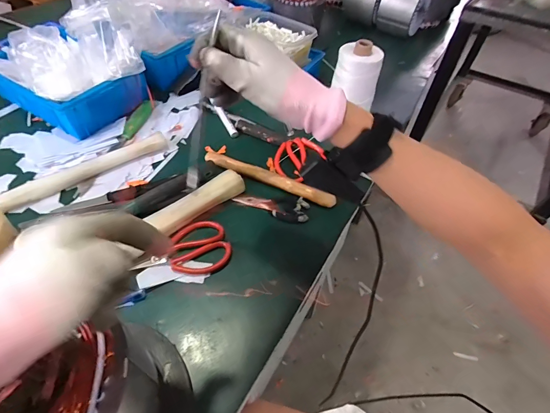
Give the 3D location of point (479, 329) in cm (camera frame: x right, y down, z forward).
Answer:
(69.7, 41.9, 108.2)

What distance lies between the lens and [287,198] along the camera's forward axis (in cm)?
54.3

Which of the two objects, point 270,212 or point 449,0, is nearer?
point 270,212

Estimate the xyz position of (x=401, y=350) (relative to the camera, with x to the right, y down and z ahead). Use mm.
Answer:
(476, 539, 1193)

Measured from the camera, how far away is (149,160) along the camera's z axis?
586 millimetres

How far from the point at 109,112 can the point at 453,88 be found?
5.631ft

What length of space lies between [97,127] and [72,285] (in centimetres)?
56.3

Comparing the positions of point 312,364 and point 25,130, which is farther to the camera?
point 312,364

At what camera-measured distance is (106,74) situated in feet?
1.955

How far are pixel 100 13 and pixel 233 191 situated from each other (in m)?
0.376

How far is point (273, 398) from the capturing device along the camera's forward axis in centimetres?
98.4

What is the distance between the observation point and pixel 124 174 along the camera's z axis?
1.848ft

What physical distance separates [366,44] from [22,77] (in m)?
0.607

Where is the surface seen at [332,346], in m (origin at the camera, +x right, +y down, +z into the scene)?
(0.202, 0.495, 1.124)

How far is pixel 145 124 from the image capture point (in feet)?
2.142

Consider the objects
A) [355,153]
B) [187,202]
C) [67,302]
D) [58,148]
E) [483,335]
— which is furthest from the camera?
[483,335]

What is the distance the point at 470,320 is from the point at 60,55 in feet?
4.423

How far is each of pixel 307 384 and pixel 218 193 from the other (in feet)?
2.690

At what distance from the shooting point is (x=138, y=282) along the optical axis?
1.413ft

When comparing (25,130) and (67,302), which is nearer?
(67,302)

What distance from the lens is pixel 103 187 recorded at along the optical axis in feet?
1.787

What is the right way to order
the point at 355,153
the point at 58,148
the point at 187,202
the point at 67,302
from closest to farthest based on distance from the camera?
1. the point at 67,302
2. the point at 355,153
3. the point at 187,202
4. the point at 58,148

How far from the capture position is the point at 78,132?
603mm
